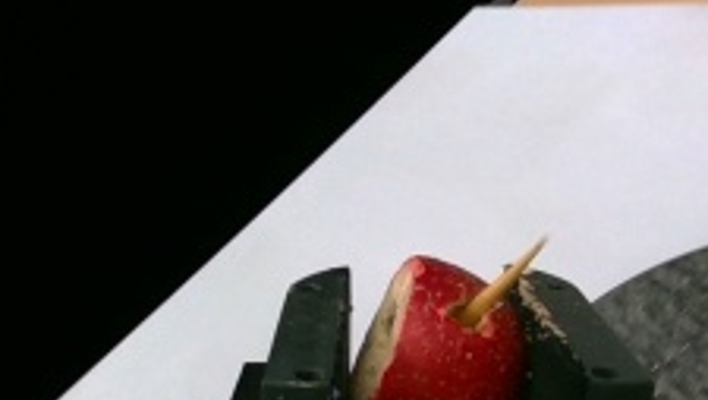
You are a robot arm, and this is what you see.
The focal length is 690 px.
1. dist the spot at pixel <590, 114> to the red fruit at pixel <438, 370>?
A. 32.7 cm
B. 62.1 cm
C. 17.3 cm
A. 32.7 cm
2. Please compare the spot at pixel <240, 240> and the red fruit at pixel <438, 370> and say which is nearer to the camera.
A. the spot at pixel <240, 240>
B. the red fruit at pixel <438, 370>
B. the red fruit at pixel <438, 370>
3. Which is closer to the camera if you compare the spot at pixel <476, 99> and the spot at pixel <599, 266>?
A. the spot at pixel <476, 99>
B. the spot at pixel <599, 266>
B. the spot at pixel <599, 266>
